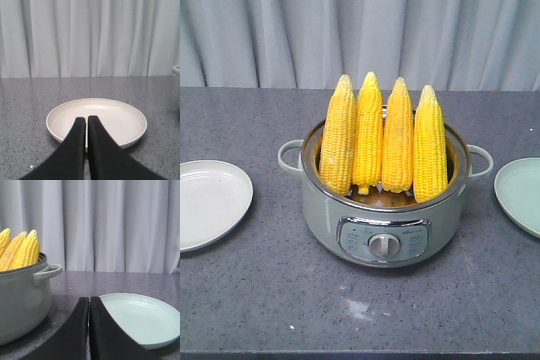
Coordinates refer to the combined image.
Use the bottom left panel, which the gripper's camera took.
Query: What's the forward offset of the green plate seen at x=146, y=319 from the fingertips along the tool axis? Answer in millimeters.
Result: 218 millimeters
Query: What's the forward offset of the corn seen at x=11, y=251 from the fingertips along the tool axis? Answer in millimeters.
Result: 288 millimeters
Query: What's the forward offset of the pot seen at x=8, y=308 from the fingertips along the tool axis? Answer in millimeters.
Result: 143 millimeters
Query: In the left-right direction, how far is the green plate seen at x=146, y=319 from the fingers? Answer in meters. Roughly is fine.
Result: 0.11 meters right
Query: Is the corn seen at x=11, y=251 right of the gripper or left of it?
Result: left
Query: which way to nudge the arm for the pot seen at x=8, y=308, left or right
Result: left
